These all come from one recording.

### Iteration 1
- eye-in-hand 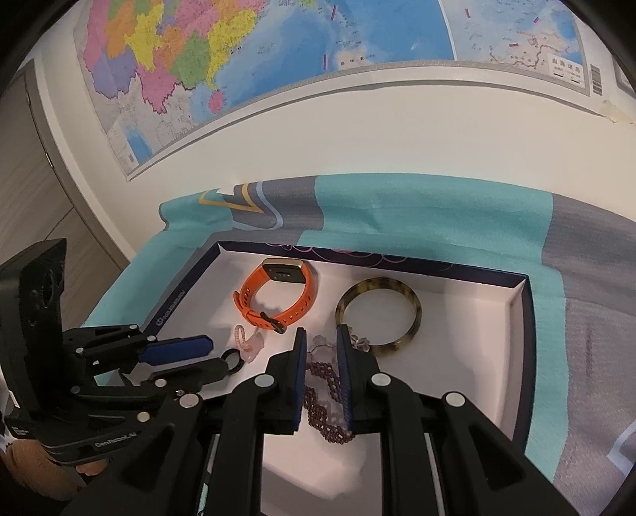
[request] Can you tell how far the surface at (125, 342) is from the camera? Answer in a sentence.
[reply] The surface at (125, 342) is at a depth of 13.1 cm.
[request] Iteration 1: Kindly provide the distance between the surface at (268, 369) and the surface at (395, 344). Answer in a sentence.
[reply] Going straight from the surface at (268, 369) to the surface at (395, 344) covers 8.5 cm.
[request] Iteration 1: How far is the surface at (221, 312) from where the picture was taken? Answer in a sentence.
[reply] The distance between the camera and the surface at (221, 312) comes out to 21.8 cm.

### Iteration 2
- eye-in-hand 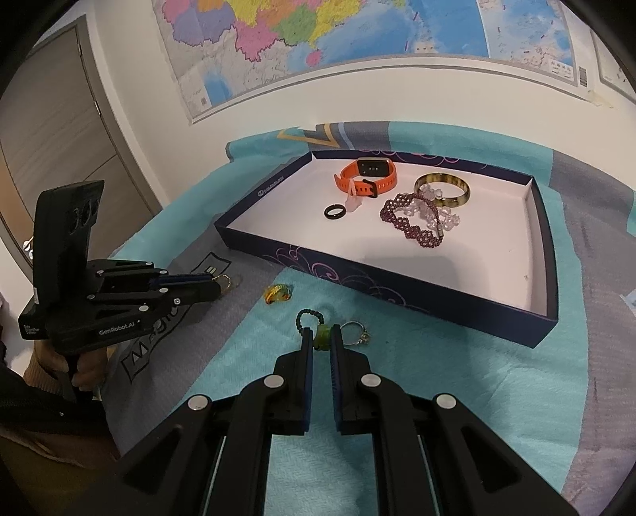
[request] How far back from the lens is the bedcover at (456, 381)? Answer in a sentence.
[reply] The estimated depth of the bedcover at (456, 381) from the camera is 10.9 cm.
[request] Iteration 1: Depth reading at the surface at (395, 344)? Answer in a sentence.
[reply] From the lens, the surface at (395, 344) is about 14.1 cm away.
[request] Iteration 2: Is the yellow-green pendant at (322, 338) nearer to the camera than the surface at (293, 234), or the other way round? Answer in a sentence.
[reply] When the surface at (293, 234) and the yellow-green pendant at (322, 338) are compared by distance to the camera, the closer is the yellow-green pendant at (322, 338).

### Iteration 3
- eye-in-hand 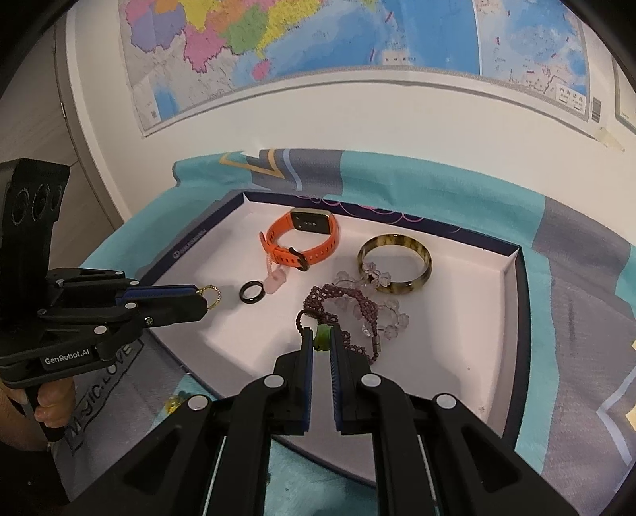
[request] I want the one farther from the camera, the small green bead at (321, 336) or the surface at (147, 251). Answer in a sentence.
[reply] Between the small green bead at (321, 336) and the surface at (147, 251), the more distant from the lens is the surface at (147, 251).
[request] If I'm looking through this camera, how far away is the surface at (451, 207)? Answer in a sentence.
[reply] The surface at (451, 207) is at a depth of 23.8 cm.
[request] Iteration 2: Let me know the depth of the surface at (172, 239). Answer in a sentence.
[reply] The surface at (172, 239) lies at roughly 31.6 cm from the camera.
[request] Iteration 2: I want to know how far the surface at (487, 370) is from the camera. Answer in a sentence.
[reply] The distance between the camera and the surface at (487, 370) comes out to 10.6 cm.
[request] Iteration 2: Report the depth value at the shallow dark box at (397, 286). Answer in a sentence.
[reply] The shallow dark box at (397, 286) is at a depth of 13.8 cm.
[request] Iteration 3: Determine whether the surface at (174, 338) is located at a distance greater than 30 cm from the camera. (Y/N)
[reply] N
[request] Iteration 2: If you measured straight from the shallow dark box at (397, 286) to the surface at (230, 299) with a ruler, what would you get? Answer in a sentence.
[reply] The Euclidean distance from the shallow dark box at (397, 286) to the surface at (230, 299) measures 13.6 cm.
